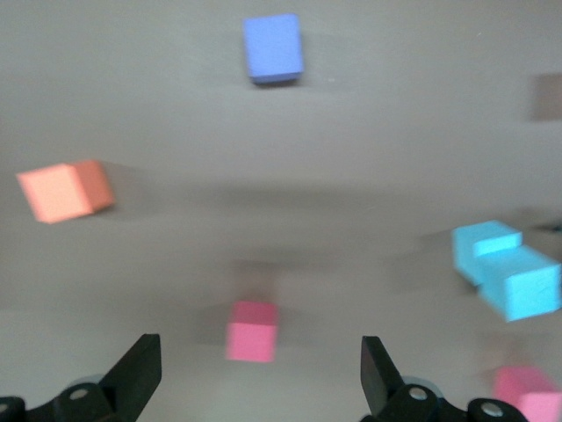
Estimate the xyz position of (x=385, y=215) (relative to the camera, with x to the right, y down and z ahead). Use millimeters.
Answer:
(145, 1, 483)

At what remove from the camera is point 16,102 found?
0.43m

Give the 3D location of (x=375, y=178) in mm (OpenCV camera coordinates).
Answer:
(126, -49, 468)

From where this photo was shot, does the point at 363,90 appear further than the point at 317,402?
No

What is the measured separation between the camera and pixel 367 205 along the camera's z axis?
478mm

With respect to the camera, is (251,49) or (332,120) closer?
(251,49)

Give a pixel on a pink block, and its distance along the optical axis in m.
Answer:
(251, 330), 0.459 m

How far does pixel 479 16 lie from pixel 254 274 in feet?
1.47

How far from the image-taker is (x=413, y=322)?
1.741ft

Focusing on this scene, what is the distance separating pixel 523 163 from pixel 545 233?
0.379 feet

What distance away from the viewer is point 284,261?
0.50 m

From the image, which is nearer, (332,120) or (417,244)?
(332,120)

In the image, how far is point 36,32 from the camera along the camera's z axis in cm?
41.0

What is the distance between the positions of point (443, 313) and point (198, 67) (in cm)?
50.3

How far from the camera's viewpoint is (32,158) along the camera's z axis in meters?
0.45

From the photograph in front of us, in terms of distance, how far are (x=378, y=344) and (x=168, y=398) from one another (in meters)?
0.54

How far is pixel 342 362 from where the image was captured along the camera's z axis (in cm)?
54.7

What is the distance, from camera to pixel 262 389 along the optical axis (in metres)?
0.56
